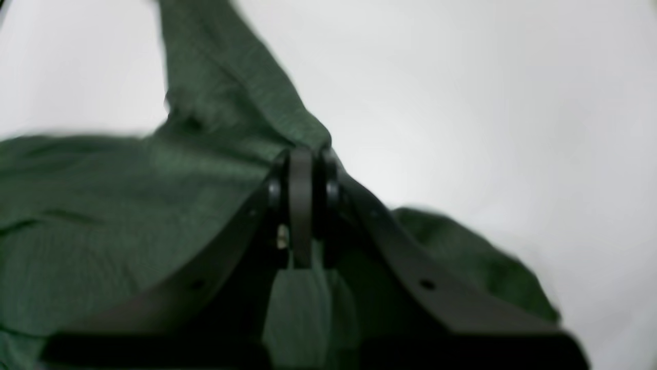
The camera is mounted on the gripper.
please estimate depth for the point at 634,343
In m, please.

0.148 meters

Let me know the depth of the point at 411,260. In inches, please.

2.5 inches

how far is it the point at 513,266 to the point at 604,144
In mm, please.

93 millimeters

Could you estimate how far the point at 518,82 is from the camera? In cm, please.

18.9 centimeters

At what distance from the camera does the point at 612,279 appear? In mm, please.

156 millimeters

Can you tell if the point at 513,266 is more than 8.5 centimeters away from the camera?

yes

